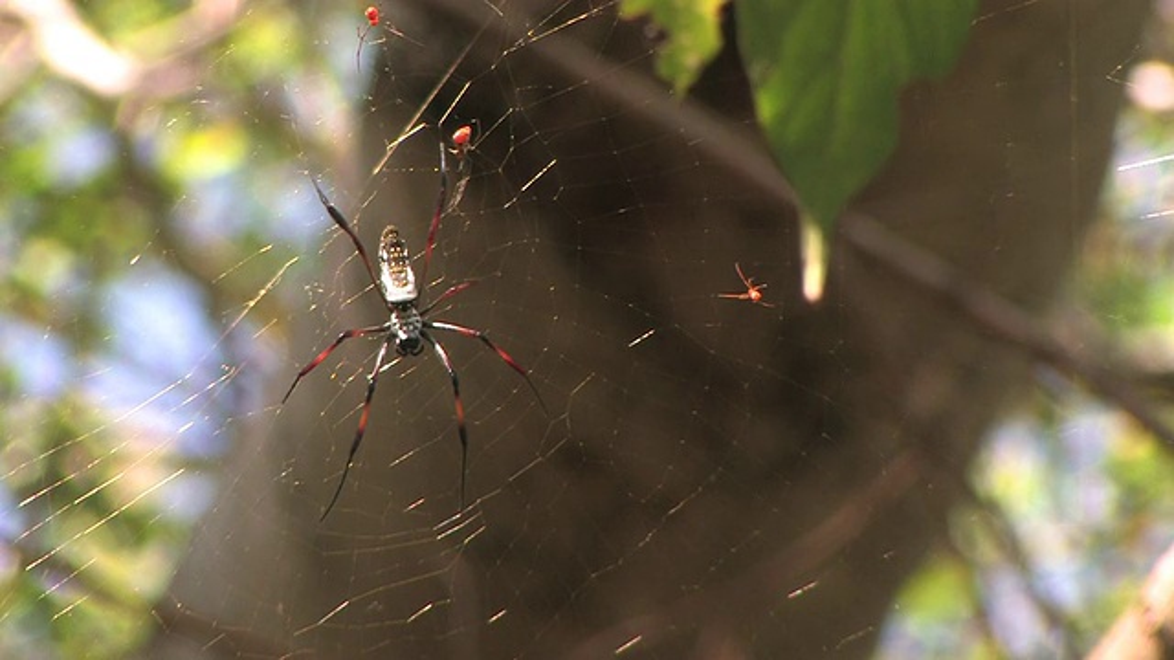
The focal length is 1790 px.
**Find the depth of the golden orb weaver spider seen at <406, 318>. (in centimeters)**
approx. 42.2cm

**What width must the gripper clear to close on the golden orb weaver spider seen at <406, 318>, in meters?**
approx. 0.049m

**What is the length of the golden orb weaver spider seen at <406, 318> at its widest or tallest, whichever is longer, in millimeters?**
approx. 85mm

